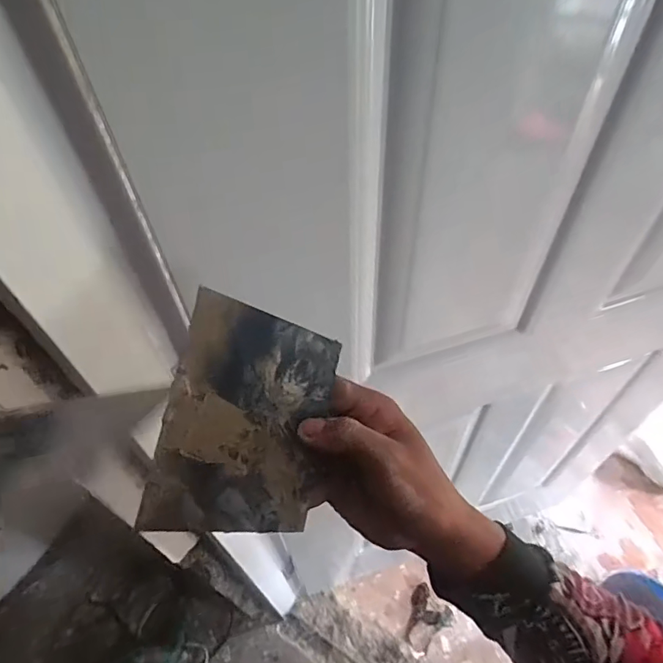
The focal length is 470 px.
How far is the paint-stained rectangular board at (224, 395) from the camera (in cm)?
29.5
